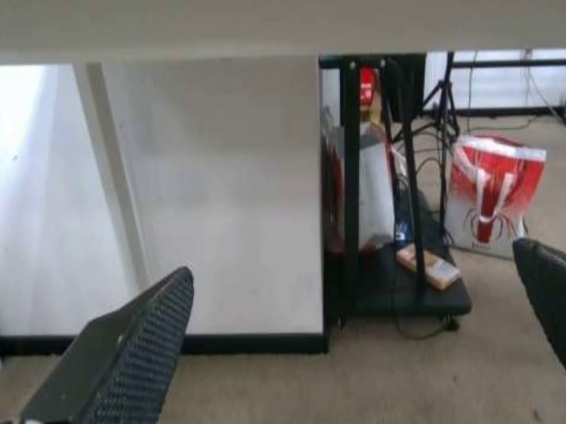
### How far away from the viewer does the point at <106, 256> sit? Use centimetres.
99.6 cm

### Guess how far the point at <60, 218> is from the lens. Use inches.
38.4 in

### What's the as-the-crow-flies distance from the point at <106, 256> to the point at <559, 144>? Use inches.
95.2 in

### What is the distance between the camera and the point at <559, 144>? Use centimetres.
217.9 cm

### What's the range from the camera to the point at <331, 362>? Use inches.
38.8 in

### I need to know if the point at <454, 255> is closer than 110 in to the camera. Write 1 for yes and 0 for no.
1

